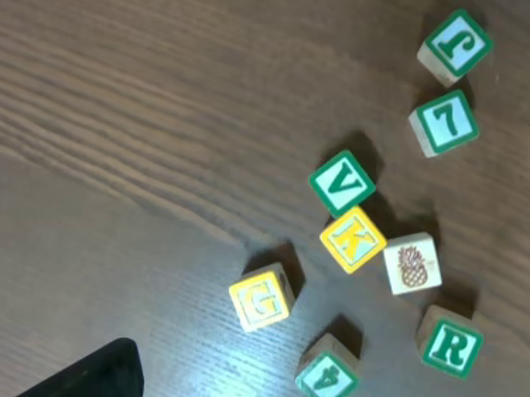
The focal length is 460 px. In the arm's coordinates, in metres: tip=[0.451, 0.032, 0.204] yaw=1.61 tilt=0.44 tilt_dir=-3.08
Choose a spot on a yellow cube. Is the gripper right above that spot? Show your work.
Yellow cube: at (354, 240)
Where the gripper would land: (334, 254)
Offset right in the picture ~ 0.011 m
Offset up in the picture ~ 0.009 m
Picture right, in the arm's axes = (cos(yaw), sin(yaw)) = (cos(1.61), sin(1.61)) = (-0.039, 0.999)
Picture up, in the arm's axes = (-sin(yaw), cos(yaw)) = (-0.999, -0.039)
Move = offset right * picture right + offset up * picture up = 0.011 * (-0.039, 0.999) + 0.009 * (-0.999, -0.039) = (-0.009, 0.011) m
Target = tip + move = (0.451, 0.032) + (-0.009, 0.011) = (0.442, 0.043) m
Distance to move = sqrt((-0.009)**2 + 0.011**2) = 0.014 m
Lined up (within 0.02 m)? 0.014 < 0.02, so yes
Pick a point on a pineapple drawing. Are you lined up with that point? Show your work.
Pineapple drawing: at (413, 273)
Where the gripper would land: (334, 254)
Offset right in the picture ~ 0.047 m
Offset up in the picture ~ -0.011 m
Picture right, in the arm's axes = (cos(yaw), sin(yaw)) = (cos(1.61), sin(1.61)) = (-0.039, 0.999)
Picture up, in the arm's axes = (-sin(yaw), cos(yaw)) = (-0.999, -0.039)
Move = offset right * picture right + offset up * picture up = 0.047 * (-0.039, 0.999) + (-0.011) * (-0.999, -0.039) = (0.009, 0.047) m
Target = tip + move = (0.451, 0.032) + (0.009, 0.047) = (0.460, 0.079) m
Distance to move = sqrt(0.009**2 + 0.047**2) = 0.048 m
Lined up (within 0.02 m)? 0.048 >= 0.02, so no
